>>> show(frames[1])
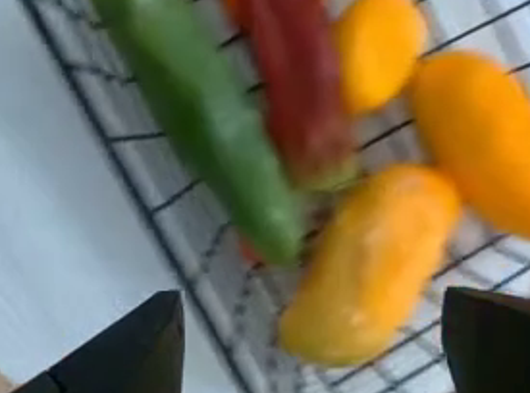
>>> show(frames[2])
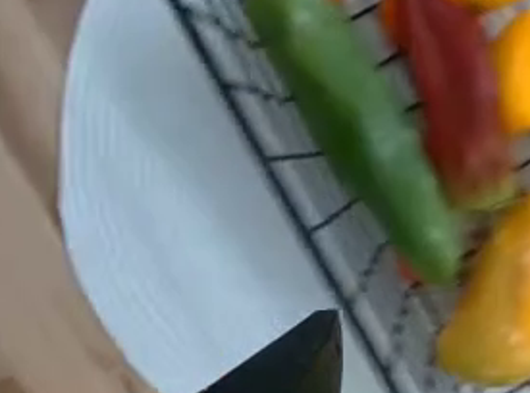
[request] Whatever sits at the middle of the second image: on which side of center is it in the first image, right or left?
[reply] Left.
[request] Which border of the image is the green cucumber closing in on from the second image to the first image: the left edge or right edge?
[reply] Left edge.
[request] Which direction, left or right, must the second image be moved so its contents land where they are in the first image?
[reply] Left.
